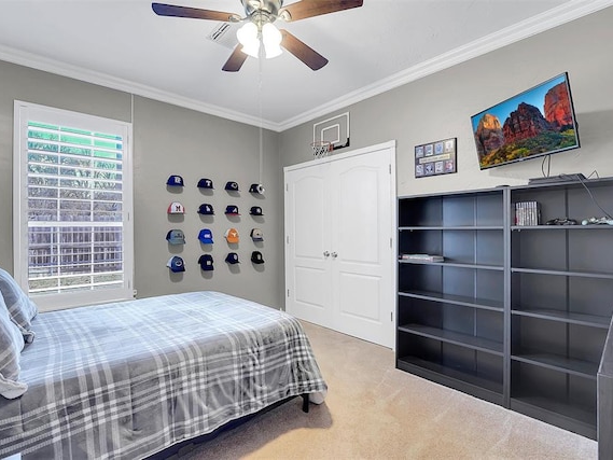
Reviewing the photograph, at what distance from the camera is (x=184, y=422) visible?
5.30 ft

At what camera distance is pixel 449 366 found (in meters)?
2.86

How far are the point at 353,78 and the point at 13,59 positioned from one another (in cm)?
312

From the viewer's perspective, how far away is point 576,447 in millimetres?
1844

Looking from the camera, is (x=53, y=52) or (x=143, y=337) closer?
(x=143, y=337)

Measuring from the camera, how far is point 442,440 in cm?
193

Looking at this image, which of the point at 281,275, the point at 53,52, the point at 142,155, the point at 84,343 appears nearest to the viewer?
the point at 84,343

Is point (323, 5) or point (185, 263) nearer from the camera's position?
point (323, 5)

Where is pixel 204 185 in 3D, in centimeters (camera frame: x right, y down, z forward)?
(-126, -54, 394)

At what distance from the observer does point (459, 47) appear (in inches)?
110

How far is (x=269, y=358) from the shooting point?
1992mm

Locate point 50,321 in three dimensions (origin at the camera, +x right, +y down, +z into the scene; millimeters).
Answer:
(-1732, 618, 2155)

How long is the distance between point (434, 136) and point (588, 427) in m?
2.41

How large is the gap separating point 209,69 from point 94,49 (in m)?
0.96

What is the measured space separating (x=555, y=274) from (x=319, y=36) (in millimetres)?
2420

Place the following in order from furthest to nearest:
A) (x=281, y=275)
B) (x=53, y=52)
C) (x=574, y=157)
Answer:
(x=281, y=275), (x=53, y=52), (x=574, y=157)

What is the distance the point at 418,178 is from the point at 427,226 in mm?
563

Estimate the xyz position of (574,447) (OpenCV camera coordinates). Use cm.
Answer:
(154, 125, 184)

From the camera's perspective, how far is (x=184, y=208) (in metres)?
3.82

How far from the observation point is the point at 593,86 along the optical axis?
86.5 inches

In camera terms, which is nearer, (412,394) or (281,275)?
(412,394)

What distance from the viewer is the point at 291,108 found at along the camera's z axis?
4.13 metres

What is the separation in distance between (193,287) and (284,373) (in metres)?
2.24
